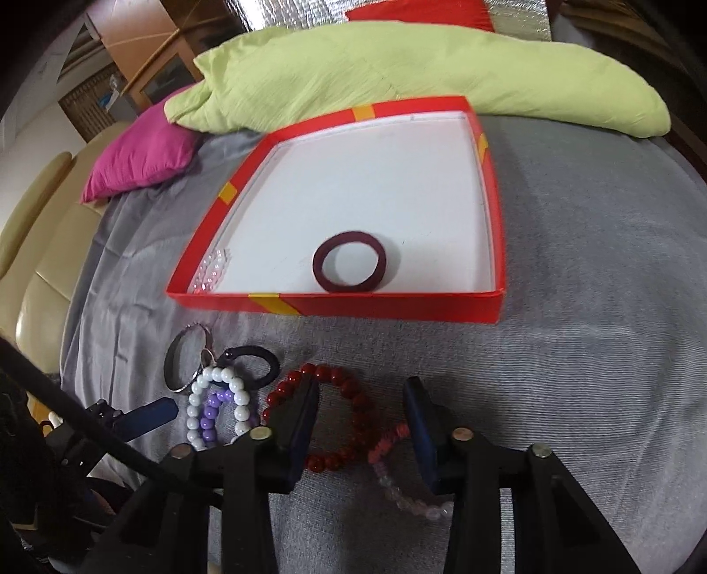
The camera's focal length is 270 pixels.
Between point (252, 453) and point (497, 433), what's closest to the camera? point (252, 453)
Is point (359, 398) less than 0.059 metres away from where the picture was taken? No.
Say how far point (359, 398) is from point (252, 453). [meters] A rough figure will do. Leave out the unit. 0.07
